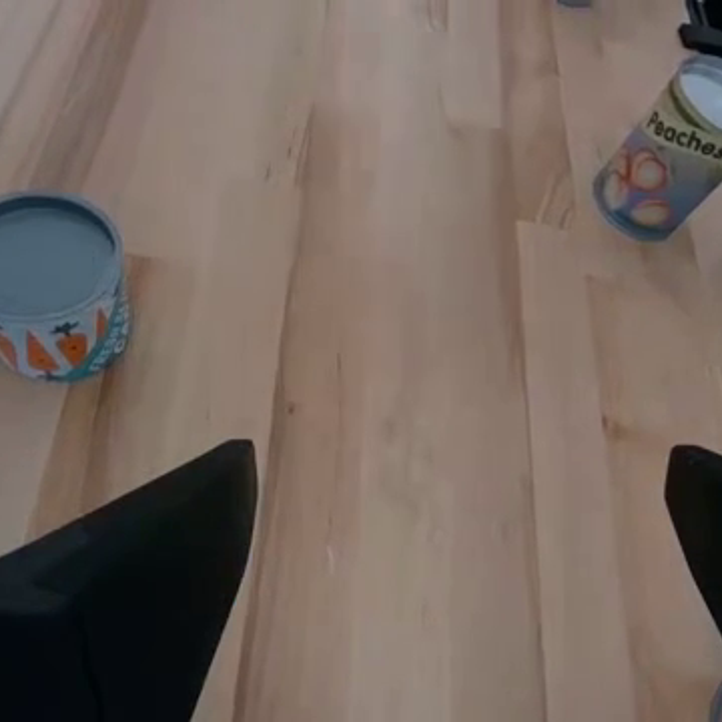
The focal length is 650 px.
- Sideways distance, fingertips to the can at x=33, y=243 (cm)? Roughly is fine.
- Left 17 cm
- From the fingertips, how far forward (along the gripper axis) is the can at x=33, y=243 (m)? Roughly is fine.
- About 0.17 m
